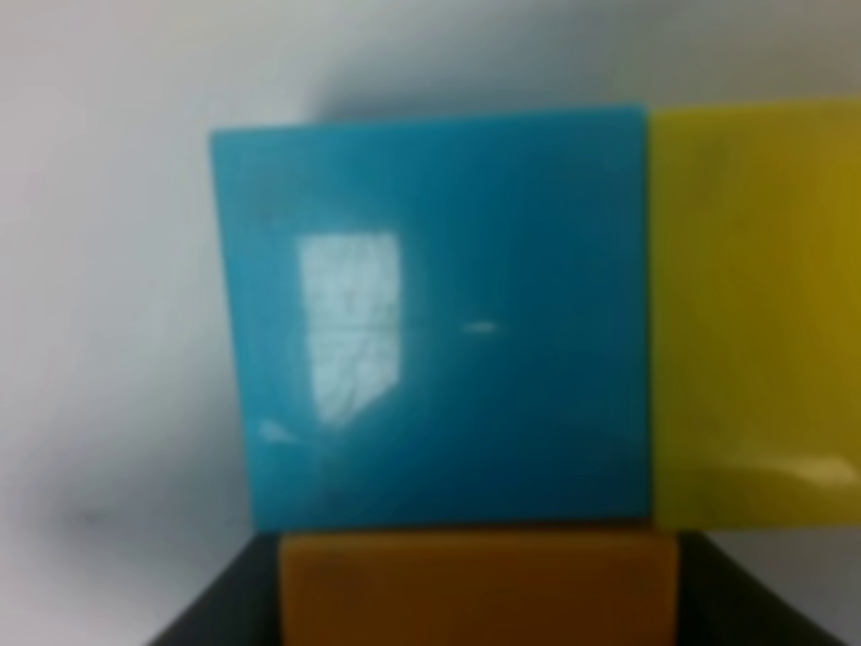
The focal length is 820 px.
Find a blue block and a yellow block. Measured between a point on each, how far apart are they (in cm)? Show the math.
Blue block: pixel (437, 276), depth ≈ 8.6 cm
Yellow block: pixel (758, 185), depth ≈ 8.5 cm
Difference in the image plane ≈ 3.4 cm
Depth difference = 8.6 - 8.5 = 0.1 cm
Total distance = sqrt(difference in the image plane^2 + depth difference^2) = sqrt(3.4^2 + 0.1^2) = 3.4 cm
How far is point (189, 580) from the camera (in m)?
0.109
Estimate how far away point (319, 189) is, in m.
0.084
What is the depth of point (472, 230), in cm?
8.5
